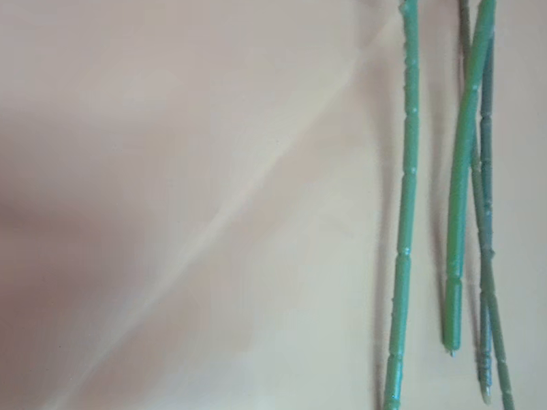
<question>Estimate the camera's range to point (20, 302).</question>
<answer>127 mm.</answer>
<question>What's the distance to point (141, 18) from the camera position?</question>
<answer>159 mm.</answer>
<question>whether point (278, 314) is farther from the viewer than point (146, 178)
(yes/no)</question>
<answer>Yes.</answer>
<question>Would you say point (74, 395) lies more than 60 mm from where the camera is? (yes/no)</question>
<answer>Yes.</answer>
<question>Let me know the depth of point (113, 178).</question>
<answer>149 mm.</answer>
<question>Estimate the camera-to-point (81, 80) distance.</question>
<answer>144 mm.</answer>
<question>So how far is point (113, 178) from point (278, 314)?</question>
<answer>81 mm.</answer>
